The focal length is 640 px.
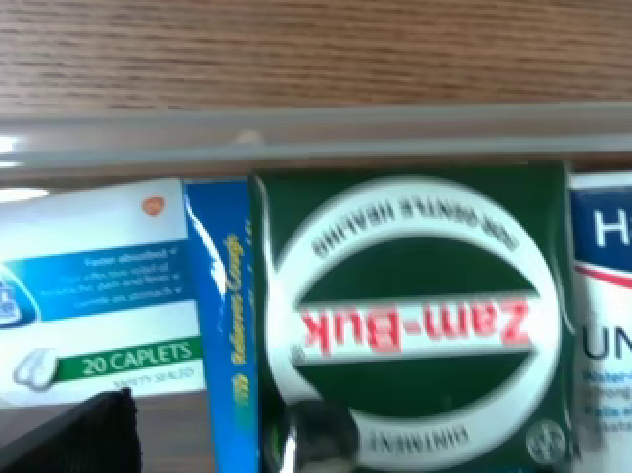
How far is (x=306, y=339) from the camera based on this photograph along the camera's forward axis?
131 mm

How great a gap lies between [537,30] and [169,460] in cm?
16.4

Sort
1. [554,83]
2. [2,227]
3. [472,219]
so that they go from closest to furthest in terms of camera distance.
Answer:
1. [472,219]
2. [2,227]
3. [554,83]

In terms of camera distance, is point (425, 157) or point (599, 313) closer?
point (599, 313)

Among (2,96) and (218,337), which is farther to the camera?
(2,96)

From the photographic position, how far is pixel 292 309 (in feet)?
0.431

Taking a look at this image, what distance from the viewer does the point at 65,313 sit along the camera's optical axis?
0.153 metres

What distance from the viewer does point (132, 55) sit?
0.182 metres

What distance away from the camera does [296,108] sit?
0.181 m

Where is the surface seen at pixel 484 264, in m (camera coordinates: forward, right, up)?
(0.127, 0.034, -0.006)

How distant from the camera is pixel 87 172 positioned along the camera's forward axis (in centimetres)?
18.6

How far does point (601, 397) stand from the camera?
139 mm

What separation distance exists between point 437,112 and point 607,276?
0.229ft

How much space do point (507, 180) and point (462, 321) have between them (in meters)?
0.030

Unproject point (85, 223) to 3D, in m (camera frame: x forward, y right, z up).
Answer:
(0.152, -0.050, 0.003)

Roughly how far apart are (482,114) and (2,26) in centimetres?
13.2

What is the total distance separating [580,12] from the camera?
0.571 feet

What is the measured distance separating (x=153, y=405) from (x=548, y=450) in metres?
0.113

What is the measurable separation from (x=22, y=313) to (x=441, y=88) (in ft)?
0.387

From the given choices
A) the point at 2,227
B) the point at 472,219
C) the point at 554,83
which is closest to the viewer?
the point at 472,219

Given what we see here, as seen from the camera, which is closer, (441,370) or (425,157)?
(441,370)

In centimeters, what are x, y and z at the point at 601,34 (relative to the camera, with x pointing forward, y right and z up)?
(17.4, 8.4, 6.0)

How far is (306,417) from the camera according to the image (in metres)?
0.130
